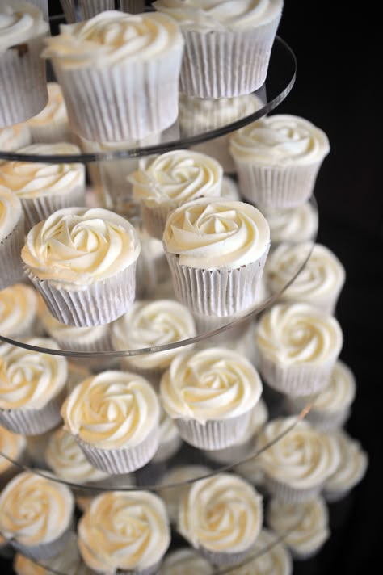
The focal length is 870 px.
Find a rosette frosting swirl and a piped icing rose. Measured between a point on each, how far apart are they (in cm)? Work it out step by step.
Rosette frosting swirl: at (114, 39), depth: about 46.5 cm
Piped icing rose: at (80, 246), depth: about 52.1 cm
Offset across the image: about 11.0 cm
Depth offset = 52.1 - 46.5 = 5.6 cm
Straight-line distance = sqrt(offset across the image^2 + depth offset^2) = sqrt(11.0^2 + 5.6^2) = 12.3 cm
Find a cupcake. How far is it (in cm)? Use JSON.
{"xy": [120, 70], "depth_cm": 45.5}
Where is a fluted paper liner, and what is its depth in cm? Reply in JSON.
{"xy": [216, 287], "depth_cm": 54.0}
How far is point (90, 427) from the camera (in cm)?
58.2
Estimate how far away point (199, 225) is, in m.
0.534
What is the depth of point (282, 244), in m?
0.731
